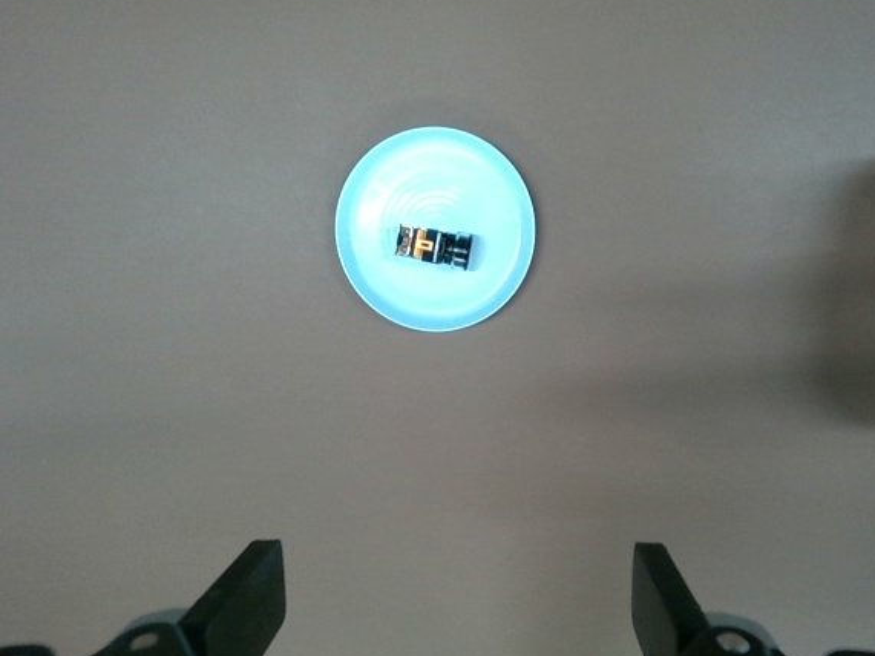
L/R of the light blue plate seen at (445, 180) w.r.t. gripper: left
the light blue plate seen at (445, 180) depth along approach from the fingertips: 15.8 in
